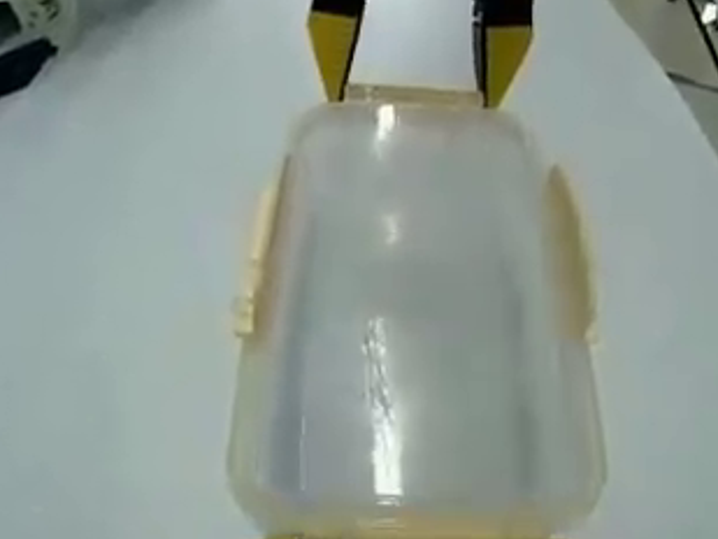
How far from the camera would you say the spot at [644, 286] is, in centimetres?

It's roughly 23.6 centimetres from the lens.

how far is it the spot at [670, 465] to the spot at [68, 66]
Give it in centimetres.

About 57.6 centimetres apart.

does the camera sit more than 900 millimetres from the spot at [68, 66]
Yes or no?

no

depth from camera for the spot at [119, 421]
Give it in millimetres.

I'd say 205 millimetres.

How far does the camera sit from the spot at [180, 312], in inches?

About 9.3 inches from the camera.

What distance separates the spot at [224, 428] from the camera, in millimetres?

Roughly 203 millimetres.

